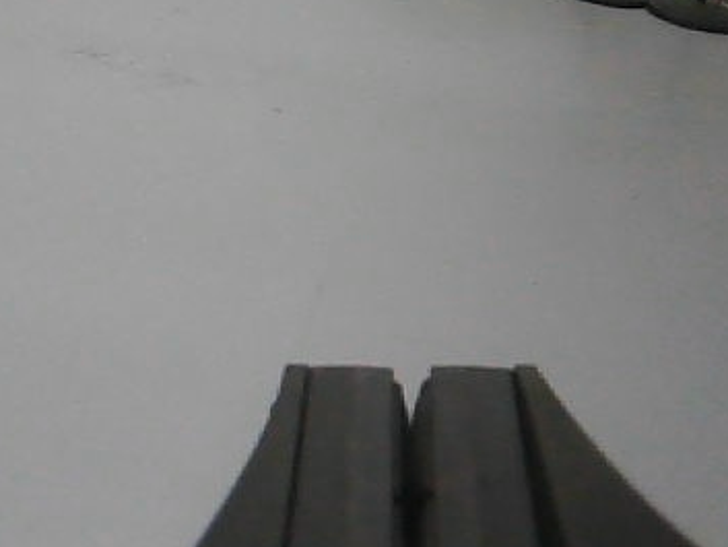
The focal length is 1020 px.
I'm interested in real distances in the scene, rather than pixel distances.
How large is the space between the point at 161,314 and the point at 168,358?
0.387ft

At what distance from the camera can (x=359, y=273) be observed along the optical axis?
187.9 centimetres

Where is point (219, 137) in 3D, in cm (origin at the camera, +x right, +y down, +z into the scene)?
(-32.8, -30.7, 229.4)

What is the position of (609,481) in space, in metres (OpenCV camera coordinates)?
(0.027, 0.023, 0.117)

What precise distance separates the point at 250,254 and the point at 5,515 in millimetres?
702

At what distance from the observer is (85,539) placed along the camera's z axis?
4.202 feet

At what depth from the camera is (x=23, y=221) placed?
1.866 m

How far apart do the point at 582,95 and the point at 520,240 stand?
963 millimetres

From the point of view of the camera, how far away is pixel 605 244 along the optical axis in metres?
2.114

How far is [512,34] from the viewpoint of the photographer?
3295 mm

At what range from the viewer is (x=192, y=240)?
74.56 inches

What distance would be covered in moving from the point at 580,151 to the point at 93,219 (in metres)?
1.225

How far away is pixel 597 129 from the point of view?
2.674 metres

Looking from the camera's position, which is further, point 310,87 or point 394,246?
point 310,87

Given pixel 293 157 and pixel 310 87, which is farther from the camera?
pixel 310 87

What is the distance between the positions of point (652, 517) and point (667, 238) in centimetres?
216.7

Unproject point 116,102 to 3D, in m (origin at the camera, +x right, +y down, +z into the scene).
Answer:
(-0.578, -0.400, 2.374)

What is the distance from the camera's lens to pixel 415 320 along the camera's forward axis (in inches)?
69.93

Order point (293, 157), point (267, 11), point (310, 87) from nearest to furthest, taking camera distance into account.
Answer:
point (293, 157), point (310, 87), point (267, 11)

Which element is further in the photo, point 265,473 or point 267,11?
point 267,11

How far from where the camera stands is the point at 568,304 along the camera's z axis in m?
1.897

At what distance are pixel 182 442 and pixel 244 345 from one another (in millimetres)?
241

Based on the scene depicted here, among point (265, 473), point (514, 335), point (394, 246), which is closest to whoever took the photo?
point (265, 473)
